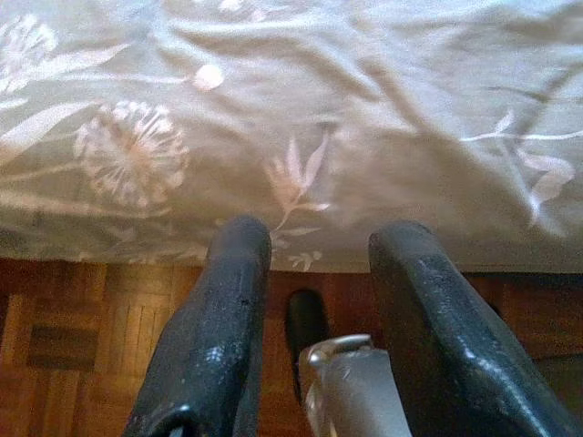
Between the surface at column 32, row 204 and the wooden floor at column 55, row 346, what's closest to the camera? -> The surface at column 32, row 204
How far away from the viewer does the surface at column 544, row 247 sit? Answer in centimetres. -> 28.7 centimetres
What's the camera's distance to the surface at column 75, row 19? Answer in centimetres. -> 28.4 centimetres
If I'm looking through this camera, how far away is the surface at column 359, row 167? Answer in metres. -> 0.270 metres
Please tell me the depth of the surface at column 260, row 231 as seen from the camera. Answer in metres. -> 0.093 metres
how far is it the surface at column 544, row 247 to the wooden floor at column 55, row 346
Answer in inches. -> 31.5 inches
